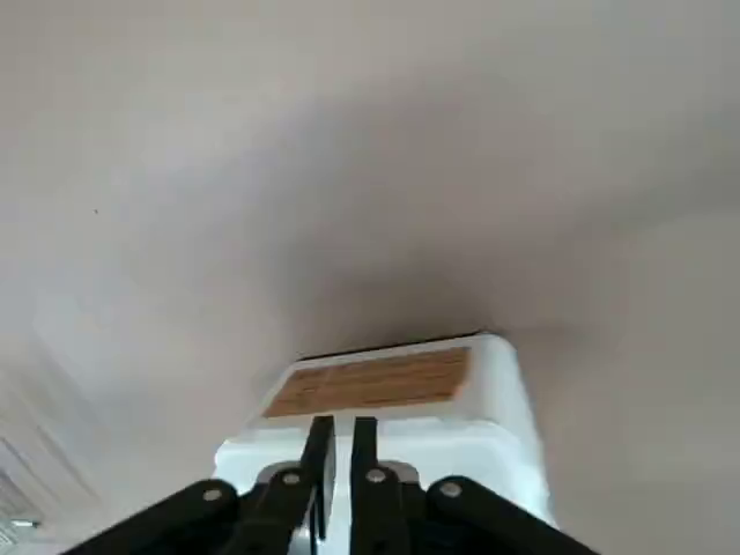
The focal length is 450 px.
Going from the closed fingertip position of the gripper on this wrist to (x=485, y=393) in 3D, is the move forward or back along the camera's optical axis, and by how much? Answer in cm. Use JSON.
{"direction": "forward", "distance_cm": 12.5}

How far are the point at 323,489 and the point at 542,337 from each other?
248mm

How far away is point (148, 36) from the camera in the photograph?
0.307 m

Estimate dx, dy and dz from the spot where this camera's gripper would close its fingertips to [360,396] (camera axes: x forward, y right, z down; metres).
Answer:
(0.159, 0.001, 0.027)

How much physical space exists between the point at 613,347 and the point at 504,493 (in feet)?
0.455

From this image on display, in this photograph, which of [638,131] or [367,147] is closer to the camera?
[638,131]

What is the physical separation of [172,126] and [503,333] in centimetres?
29.4

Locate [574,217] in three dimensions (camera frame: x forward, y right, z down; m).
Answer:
(0.284, 0.129, -0.039)

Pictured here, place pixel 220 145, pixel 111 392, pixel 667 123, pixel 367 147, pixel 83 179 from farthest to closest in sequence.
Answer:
pixel 111 392, pixel 83 179, pixel 220 145, pixel 367 147, pixel 667 123

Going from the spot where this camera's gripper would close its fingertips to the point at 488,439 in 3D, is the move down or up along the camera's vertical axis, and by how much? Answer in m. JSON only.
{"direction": "down", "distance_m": 0.034}

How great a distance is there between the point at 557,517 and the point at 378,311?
10.24 inches

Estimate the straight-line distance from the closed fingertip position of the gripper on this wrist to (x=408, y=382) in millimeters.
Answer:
162

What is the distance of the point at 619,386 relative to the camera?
1.086 ft

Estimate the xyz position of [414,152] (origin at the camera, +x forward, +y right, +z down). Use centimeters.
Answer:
(29.3, 2.8, -8.4)

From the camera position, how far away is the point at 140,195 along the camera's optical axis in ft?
1.228

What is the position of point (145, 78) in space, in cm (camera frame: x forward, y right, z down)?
(32.2, -16.4, -14.6)

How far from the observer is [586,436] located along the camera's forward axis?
1.181 ft

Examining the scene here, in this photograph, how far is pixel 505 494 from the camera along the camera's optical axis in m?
0.251

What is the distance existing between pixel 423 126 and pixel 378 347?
0.184 m

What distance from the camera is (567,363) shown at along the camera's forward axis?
0.335 meters

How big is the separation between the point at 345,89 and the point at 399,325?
0.593 feet

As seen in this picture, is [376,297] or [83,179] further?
[83,179]

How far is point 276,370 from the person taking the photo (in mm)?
425

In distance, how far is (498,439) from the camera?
247mm

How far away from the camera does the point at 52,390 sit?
0.555 metres

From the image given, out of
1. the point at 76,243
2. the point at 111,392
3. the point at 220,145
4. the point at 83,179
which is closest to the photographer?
the point at 220,145

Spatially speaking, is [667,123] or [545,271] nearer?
[667,123]
